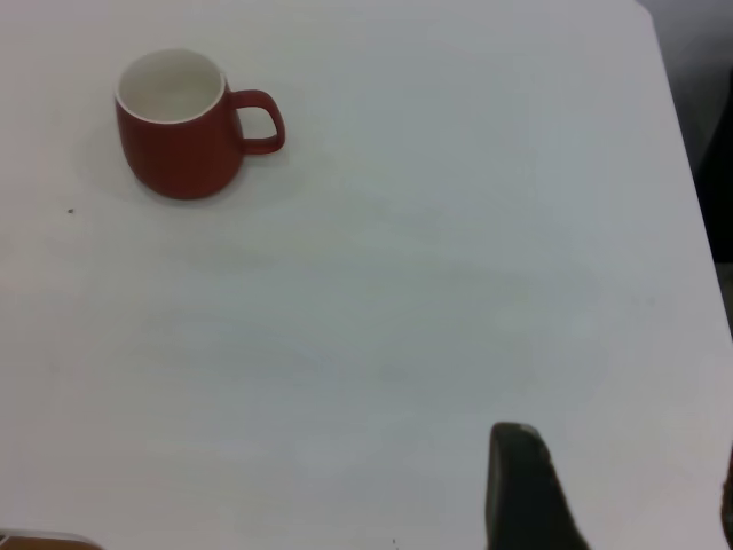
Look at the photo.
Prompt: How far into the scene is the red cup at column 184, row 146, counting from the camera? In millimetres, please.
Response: 488

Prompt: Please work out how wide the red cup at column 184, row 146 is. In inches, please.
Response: 3.7

